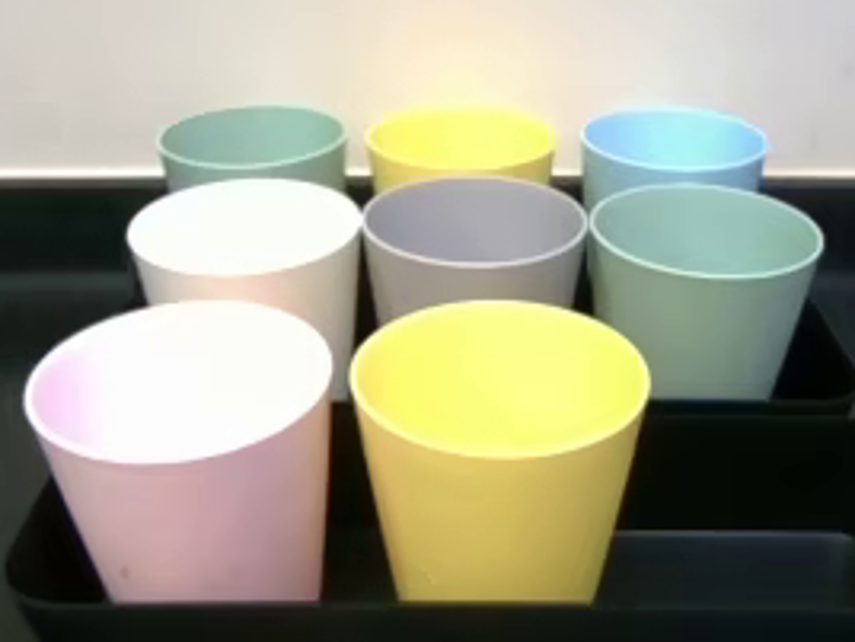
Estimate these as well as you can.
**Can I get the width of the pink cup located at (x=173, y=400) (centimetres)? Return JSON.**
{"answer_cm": 6}

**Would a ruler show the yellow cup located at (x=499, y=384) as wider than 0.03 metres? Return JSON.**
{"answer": true}

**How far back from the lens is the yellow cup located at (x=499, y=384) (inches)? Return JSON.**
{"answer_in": 11}

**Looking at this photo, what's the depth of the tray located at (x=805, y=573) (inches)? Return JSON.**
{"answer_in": 13}

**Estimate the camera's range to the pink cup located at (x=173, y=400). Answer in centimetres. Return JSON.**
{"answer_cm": 28}

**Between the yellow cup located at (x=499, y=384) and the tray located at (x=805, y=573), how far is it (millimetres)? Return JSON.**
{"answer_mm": 116}

